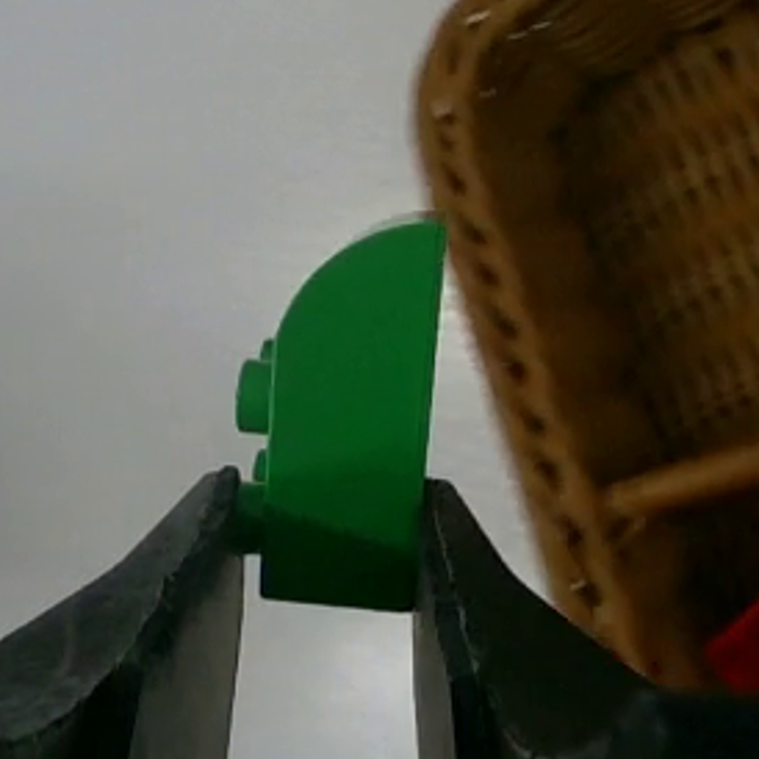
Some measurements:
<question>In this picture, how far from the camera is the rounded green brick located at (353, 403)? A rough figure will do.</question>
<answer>Around 0.13m.</answer>
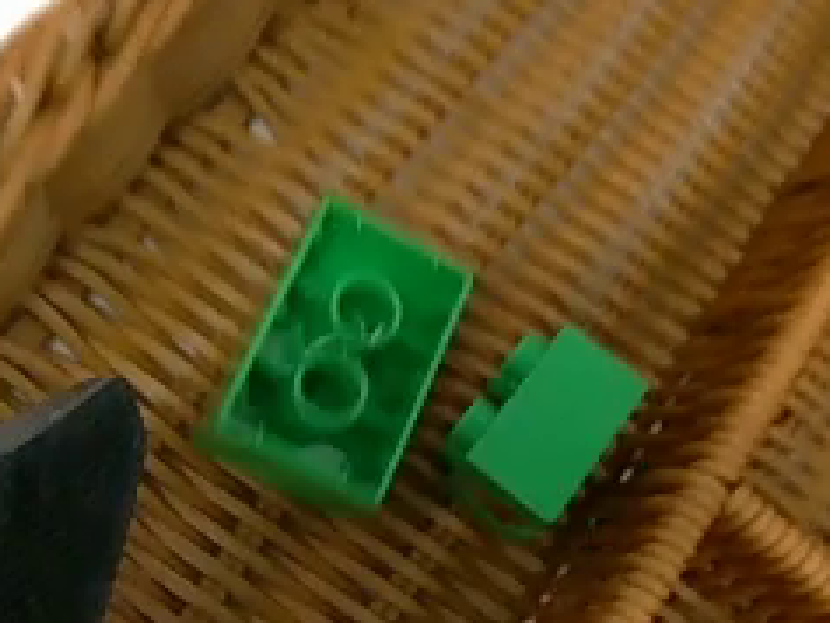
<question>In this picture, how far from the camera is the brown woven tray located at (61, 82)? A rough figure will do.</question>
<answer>Around 0.20m.</answer>
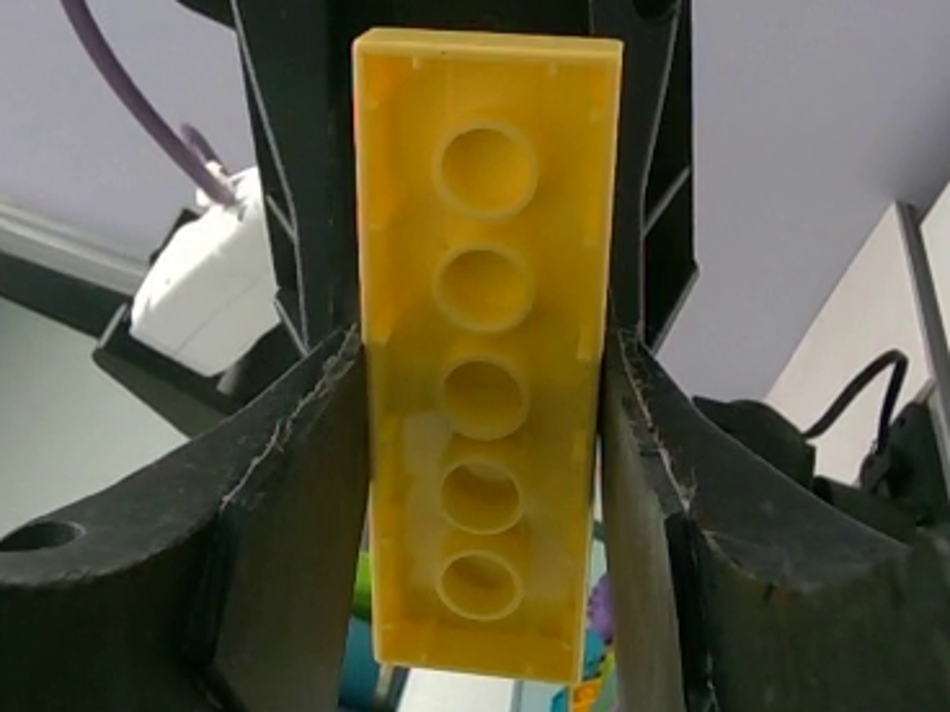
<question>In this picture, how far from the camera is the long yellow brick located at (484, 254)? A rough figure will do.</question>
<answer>Around 0.13m.</answer>
